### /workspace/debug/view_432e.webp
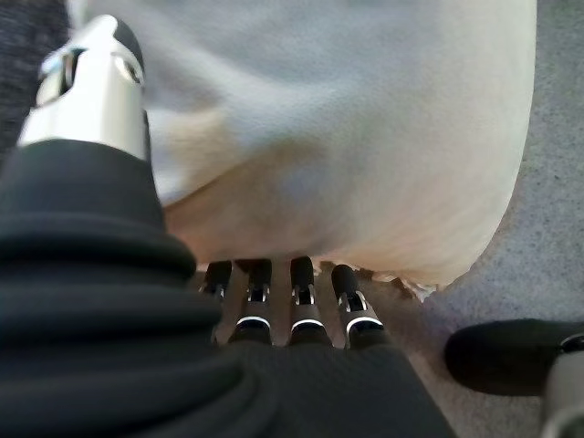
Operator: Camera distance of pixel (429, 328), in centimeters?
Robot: 29.9cm.
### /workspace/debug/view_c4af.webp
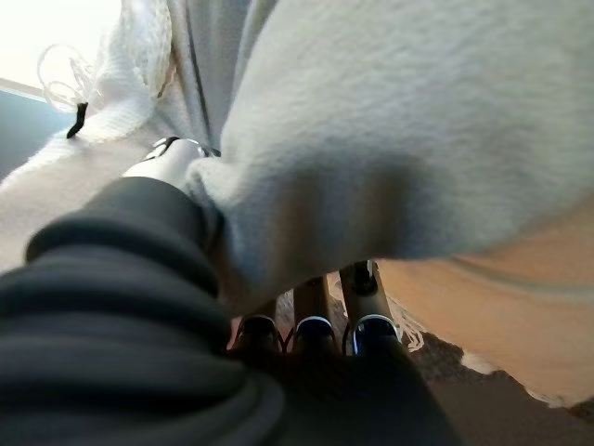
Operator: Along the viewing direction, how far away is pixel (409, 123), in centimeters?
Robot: 5.5cm.
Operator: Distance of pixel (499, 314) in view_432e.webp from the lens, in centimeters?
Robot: 28.5cm.
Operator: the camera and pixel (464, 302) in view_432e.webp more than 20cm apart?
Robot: Yes.
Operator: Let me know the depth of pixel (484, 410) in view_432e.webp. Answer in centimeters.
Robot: 27.5cm.
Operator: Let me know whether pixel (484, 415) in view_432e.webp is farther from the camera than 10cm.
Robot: Yes.
